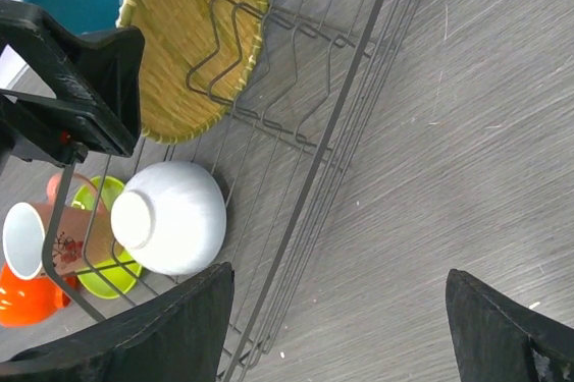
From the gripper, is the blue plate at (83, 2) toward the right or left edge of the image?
Left

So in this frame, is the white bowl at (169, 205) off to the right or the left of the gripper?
Left

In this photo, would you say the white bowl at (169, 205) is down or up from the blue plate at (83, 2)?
Down

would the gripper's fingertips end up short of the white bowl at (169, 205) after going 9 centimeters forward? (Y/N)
Y

